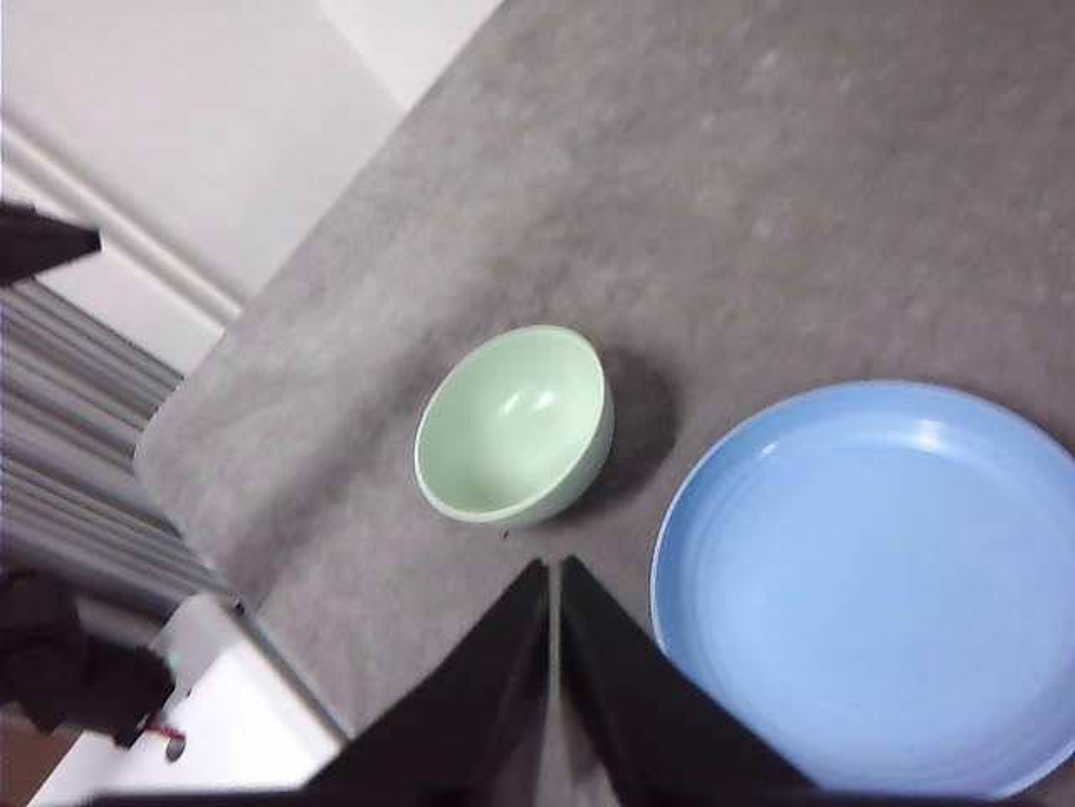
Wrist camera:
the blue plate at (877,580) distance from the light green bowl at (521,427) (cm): 24.4
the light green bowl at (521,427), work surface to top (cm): 5.4
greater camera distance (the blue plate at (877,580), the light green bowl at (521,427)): light green bowl
